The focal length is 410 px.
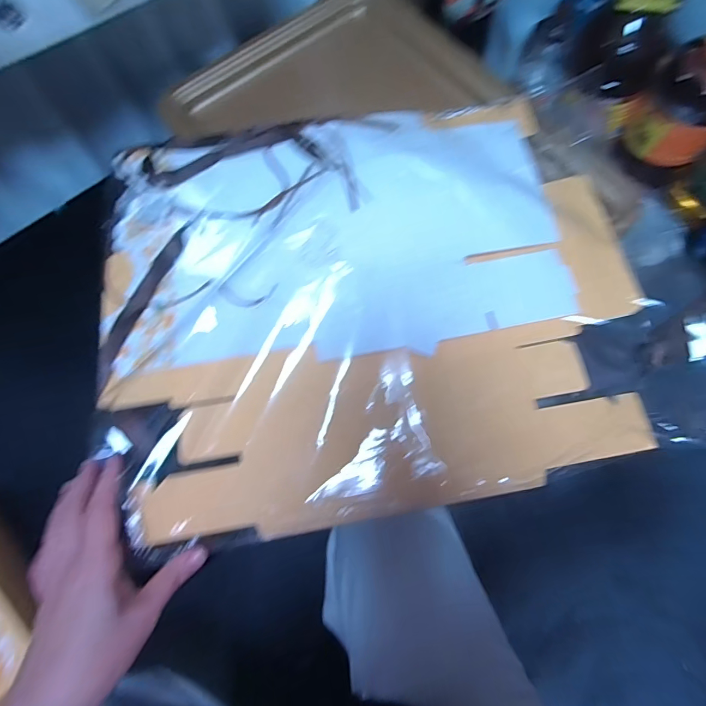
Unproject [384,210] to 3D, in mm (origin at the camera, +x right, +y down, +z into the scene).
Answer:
(35, -146, 416)

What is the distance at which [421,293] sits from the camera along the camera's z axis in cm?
38.7

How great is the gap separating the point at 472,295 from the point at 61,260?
680mm

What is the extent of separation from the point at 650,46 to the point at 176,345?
1.130 m

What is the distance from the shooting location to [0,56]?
363mm

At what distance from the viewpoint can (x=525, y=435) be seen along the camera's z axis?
1.117ft

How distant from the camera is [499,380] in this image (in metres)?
0.354

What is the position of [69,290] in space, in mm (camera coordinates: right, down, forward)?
(-475, -108, 730)

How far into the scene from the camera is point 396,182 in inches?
16.60

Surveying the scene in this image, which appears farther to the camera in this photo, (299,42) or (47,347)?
(47,347)

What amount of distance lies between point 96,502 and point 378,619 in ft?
1.094

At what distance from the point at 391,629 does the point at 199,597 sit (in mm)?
373

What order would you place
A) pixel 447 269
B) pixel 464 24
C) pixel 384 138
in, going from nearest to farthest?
pixel 447 269 → pixel 384 138 → pixel 464 24

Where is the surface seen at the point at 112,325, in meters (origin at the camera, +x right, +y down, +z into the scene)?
(-0.223, -0.027, 0.403)

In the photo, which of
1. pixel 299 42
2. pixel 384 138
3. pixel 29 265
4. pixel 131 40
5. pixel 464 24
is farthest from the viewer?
pixel 464 24

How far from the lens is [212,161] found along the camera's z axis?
454 mm

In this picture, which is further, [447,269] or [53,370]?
[53,370]

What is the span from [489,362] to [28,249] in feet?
2.344

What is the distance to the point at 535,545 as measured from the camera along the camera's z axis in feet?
2.407

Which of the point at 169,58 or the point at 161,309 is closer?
the point at 161,309

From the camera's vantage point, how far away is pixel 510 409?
34.8 centimetres

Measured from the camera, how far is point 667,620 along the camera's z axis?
70.4 centimetres

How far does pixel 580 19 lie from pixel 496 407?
3.462 feet
